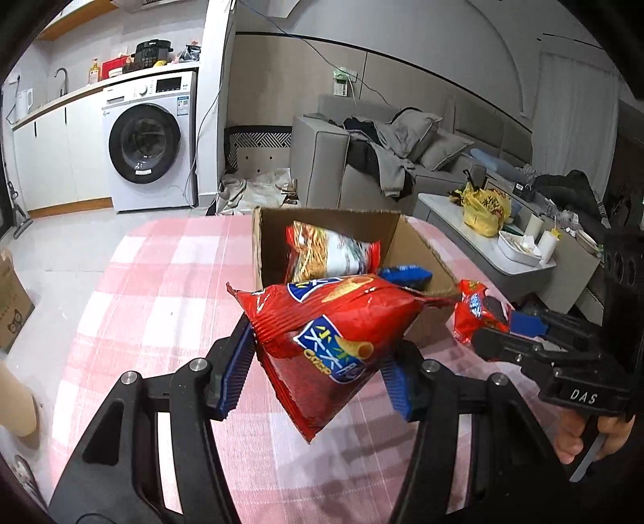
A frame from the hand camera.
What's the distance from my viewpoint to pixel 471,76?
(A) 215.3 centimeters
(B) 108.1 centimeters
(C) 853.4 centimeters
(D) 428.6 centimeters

A

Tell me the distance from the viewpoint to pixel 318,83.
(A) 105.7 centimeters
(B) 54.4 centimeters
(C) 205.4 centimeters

C

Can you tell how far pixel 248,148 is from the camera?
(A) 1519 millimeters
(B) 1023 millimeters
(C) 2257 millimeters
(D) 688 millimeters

C

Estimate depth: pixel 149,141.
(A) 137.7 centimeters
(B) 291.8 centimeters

A

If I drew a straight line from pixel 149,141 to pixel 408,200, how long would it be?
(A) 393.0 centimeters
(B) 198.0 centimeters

B

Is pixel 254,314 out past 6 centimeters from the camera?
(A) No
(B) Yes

B

